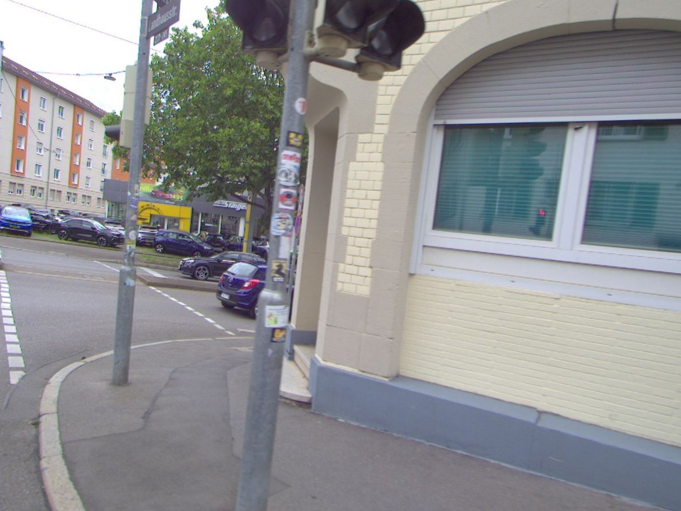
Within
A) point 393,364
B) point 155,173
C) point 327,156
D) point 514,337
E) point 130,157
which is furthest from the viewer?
point 155,173

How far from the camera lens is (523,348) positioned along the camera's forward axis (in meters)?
3.81

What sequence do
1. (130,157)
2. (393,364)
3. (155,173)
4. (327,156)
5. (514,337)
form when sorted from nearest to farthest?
(514,337) → (393,364) → (130,157) → (327,156) → (155,173)

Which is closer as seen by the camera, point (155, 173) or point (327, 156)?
point (327, 156)

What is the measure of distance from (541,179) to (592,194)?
366 millimetres

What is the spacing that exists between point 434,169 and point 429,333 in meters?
1.32

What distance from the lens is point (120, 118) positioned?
5.04 meters

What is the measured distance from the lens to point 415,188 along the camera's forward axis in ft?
13.6

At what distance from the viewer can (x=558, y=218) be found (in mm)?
3709

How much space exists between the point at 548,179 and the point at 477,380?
1.58 m

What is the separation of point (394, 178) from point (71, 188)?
76854 mm

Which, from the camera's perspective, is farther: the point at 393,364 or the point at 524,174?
the point at 393,364

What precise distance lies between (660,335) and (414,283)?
5.75 feet

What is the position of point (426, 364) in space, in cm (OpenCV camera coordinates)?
(71, 87, 415)

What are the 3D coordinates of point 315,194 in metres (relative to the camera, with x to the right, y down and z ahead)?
(-0.28, -0.66, 5.67)

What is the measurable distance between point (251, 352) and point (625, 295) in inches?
251

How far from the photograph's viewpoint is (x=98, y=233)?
3128 cm

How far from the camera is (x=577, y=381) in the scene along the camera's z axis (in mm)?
3617

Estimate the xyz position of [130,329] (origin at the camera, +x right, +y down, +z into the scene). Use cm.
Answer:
(-213, 72, 493)

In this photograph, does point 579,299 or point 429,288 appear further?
point 429,288

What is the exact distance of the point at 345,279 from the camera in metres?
4.33

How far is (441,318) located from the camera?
4.13 m

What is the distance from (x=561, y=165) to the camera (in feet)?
12.4
